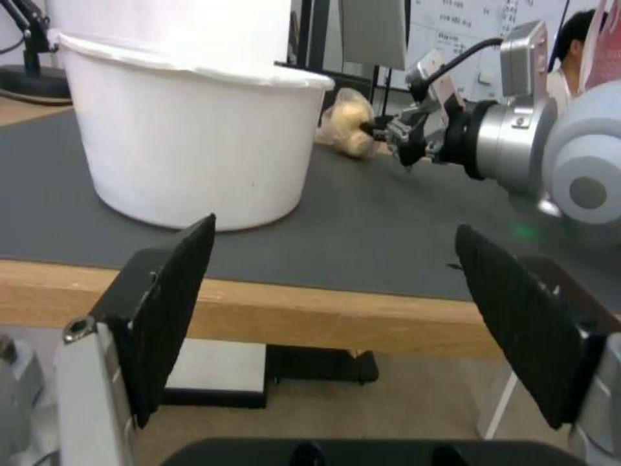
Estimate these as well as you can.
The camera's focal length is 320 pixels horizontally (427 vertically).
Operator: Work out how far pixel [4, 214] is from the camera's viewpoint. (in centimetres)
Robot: 23
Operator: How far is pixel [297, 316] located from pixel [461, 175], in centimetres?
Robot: 44
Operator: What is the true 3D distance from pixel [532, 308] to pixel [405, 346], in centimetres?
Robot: 15
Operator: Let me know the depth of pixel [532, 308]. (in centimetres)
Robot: 8
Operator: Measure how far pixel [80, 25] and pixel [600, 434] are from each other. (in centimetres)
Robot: 96
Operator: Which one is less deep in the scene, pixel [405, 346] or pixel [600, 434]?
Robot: pixel [600, 434]
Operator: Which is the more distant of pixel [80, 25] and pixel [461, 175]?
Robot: pixel [80, 25]
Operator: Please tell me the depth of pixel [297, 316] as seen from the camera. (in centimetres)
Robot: 21
